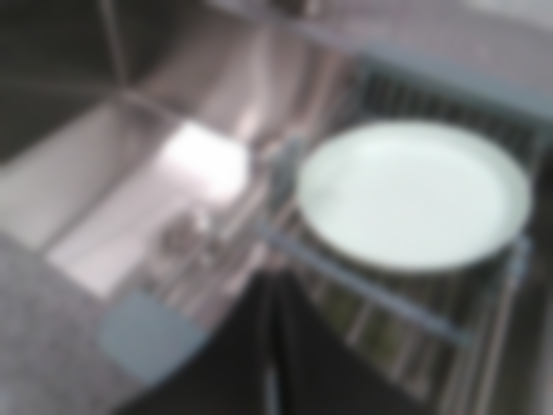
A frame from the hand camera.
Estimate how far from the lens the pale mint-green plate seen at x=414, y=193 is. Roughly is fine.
About 0.36 meters.

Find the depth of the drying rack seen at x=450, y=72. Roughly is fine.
About 0.38 meters.

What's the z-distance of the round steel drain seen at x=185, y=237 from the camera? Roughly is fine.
About 0.49 meters.

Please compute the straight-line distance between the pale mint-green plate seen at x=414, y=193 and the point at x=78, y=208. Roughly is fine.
About 0.38 meters.

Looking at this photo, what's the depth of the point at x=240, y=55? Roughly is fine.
About 0.50 meters.

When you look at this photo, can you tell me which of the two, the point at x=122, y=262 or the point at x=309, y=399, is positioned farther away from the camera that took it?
The point at x=122, y=262.

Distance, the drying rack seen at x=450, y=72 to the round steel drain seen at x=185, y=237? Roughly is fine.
About 0.32 meters.

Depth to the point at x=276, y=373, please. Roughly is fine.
About 0.10 meters.

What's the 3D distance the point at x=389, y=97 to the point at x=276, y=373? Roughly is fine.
About 0.36 meters.

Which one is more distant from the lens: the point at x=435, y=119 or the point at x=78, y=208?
The point at x=78, y=208.

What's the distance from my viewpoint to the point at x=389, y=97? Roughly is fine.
About 0.42 meters.

